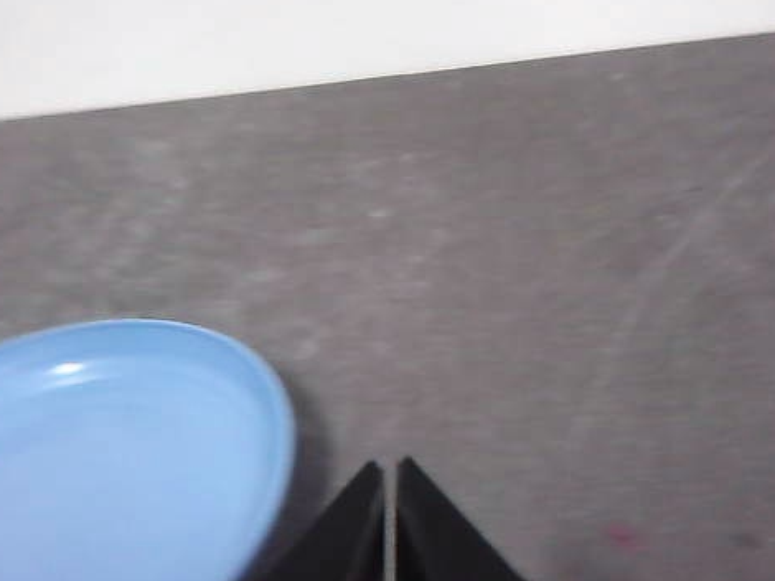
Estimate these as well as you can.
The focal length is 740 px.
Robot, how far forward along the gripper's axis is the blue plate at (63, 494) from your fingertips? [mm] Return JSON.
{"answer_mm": 144}
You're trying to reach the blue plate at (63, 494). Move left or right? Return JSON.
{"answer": "left"}
